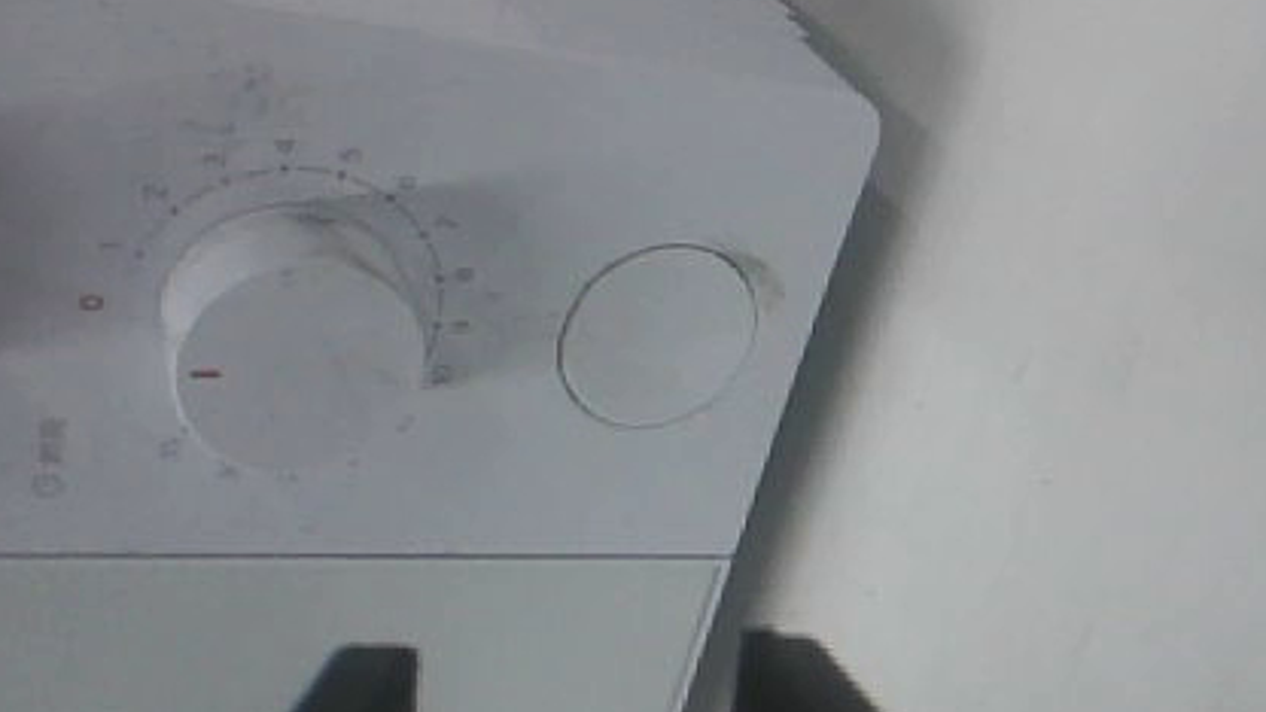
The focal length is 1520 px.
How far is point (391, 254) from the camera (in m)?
0.228
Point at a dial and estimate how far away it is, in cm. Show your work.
Pixel: (293, 321)
Edge pixels: (274, 208), (318, 463)
Span in pixels = sqrt((318 - 274)^2 + (463 - 208)^2) = 259 px
Physical span ≈ 3.8 cm
Distance from the camera = focal length * physical span / span in pixels = 1520 * 3.8 / 259 = 22.3 cm
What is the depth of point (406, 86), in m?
0.220
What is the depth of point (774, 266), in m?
0.254
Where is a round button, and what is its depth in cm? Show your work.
Pixel: (658, 339)
Edge pixels: (585, 409), (732, 262)
Span in pixels = sqrt((732 - 585)^2 + (409 - 262)^2) = 208 px
Physical span ≈ 3.5 cm
Distance from the camera = focal length * physical span / span in pixels = 1520 * 3.5 / 208 = 25.6 cm
